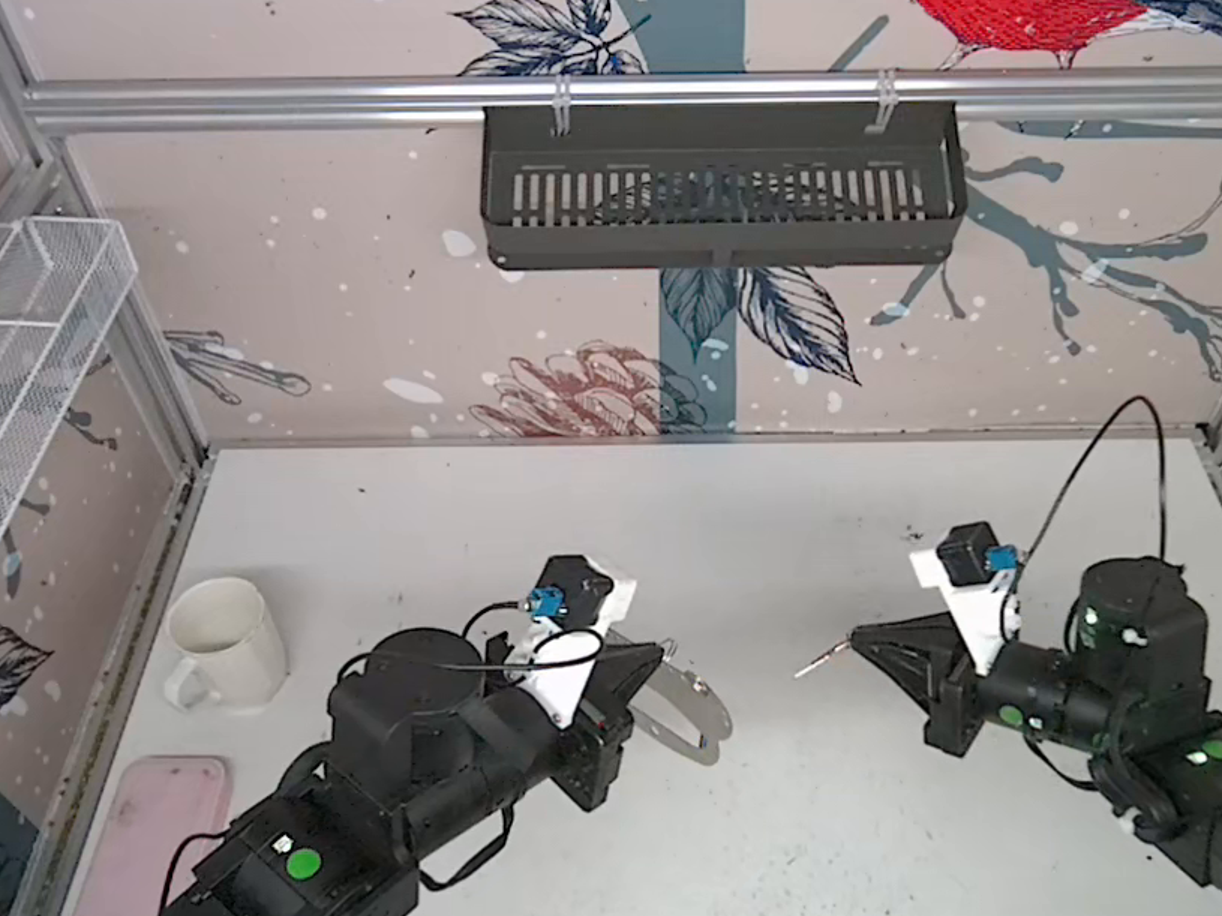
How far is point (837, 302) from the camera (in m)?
1.17
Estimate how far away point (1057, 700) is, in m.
0.68
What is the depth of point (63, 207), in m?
1.02
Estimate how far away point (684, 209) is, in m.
1.09
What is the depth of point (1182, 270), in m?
1.13
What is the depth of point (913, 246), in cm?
94.9
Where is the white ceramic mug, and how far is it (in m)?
(228, 645), 0.940 m
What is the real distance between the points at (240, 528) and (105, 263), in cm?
35.8
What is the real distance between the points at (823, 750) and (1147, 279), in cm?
60.5
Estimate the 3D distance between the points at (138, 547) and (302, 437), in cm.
21.9
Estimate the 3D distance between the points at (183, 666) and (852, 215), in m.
0.76
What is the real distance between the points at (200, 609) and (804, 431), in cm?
68.7
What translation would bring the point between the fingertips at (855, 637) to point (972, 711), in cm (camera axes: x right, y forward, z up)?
6.3, -7.2, -4.1
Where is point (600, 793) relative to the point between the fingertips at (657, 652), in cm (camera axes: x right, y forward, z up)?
-3.3, -7.0, -7.3
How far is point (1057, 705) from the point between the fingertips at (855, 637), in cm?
14.9
